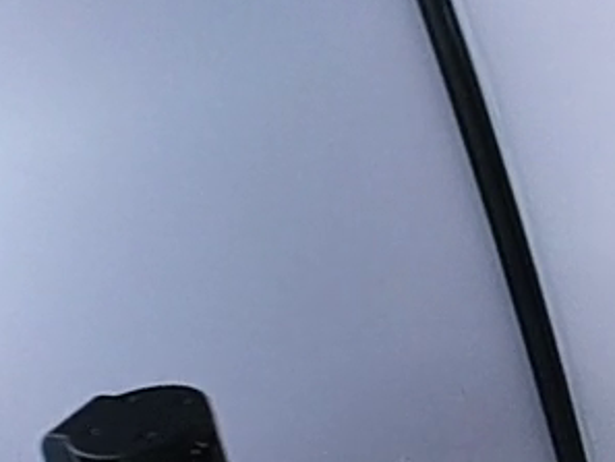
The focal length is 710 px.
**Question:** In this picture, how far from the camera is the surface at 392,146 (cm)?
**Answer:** 80.4 cm, roughly.

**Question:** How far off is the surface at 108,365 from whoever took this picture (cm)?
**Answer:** I'd say 73.0 cm.

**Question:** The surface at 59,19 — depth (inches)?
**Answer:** Around 27.2 in.

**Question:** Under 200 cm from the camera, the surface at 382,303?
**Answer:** yes

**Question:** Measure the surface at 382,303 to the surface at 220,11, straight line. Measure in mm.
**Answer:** Estimated: 374 mm.

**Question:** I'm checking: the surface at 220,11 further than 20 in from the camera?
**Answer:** yes

